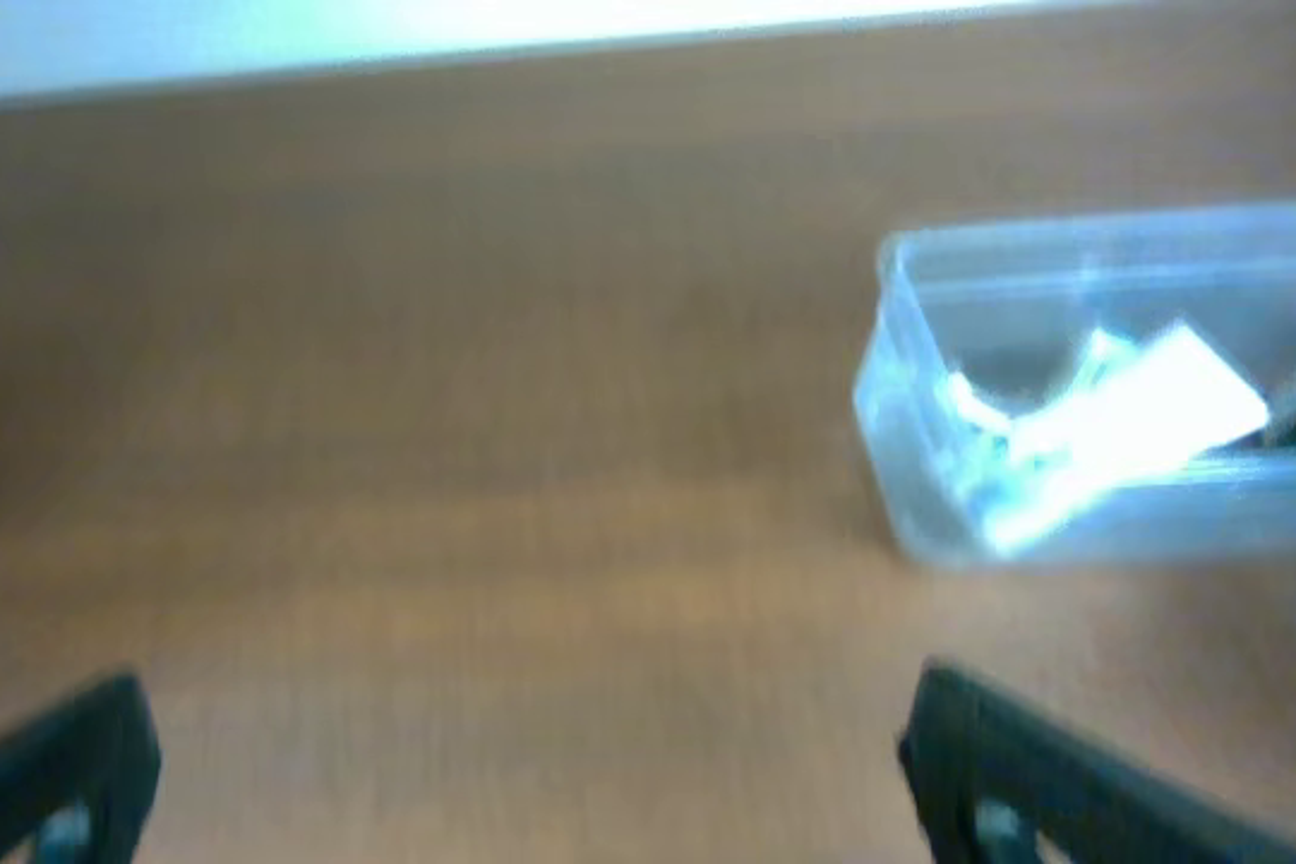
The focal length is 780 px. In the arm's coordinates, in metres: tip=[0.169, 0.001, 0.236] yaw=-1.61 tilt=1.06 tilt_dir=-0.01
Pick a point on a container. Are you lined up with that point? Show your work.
Container: pixel (1006, 291)
Where the gripper would land if it went straight down: below the picture
Offset right in the picture ≈ 0.215 m
Offset up in the picture ≈ 0.240 m
Picture right, in the arm's axes = (cos(yaw), sin(yaw)) = (cos(-1.61), sin(-1.61)) = (-0.039, -0.999)
Picture up, in the arm's axes = (-sin(yaw), cos(yaw)) = (0.999, -0.039)
Move = offset right × picture right + offset up × picture up = 0.215 × (-0.039, -0.999) + 0.240 × (0.999, -0.039) = (0.231, -0.224) m
Goal = tip + move = (0.169, 0.001) + (0.231, -0.224) = (0.400, -0.223) m
Distance to move = √(0.231² + (-0.224)²) = 0.322 m
Lined up (within 0.02 m)? 0.322 ≥ 0.02, so no
